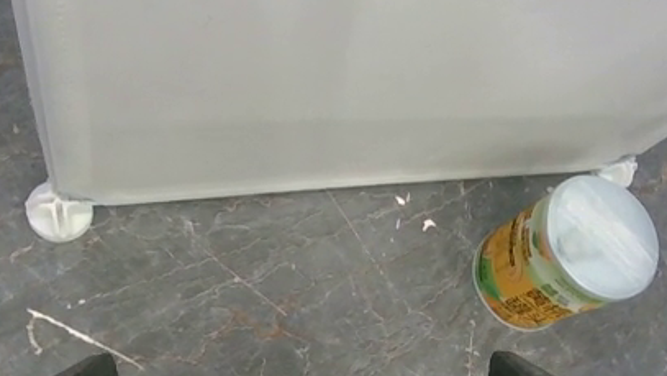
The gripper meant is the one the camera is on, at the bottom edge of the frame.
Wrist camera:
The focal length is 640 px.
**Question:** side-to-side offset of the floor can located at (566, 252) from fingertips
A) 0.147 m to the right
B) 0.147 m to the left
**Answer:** A)

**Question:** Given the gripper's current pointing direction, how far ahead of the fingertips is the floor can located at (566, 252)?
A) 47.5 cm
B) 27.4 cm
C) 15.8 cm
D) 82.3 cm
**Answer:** C)

